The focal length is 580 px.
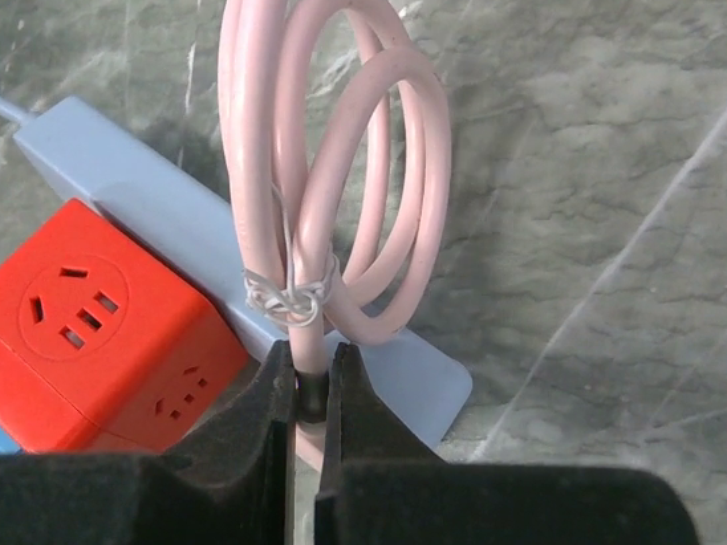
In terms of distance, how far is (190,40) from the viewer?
0.22 meters

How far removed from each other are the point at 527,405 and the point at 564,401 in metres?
0.01

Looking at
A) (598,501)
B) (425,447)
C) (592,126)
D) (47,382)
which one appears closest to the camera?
(598,501)

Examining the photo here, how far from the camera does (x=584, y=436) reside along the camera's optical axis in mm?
175

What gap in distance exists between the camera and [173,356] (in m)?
0.15

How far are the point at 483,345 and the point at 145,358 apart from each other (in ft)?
0.34

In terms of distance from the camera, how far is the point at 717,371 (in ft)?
0.53

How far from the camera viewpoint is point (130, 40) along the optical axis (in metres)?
0.23

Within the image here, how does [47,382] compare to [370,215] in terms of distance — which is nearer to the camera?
[47,382]

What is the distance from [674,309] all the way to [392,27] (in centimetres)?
10.9

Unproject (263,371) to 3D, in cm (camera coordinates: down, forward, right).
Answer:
(2.0, 11.5, -2.0)

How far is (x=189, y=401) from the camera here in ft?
0.57

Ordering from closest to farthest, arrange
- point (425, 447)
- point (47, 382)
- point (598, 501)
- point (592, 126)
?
point (598, 501) → point (425, 447) → point (47, 382) → point (592, 126)

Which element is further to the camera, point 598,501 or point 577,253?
point 577,253

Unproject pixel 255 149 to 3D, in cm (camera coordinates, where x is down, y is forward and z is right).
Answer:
(-2.1, 9.8, -1.9)

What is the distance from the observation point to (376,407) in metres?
0.10

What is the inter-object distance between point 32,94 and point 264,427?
24.1cm

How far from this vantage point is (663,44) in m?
0.16

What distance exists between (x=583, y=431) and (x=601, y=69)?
107 millimetres

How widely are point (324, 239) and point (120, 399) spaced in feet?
0.25

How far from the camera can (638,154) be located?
16.5 cm

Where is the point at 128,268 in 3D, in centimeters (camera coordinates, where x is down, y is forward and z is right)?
(-0.1, 15.7, -6.5)
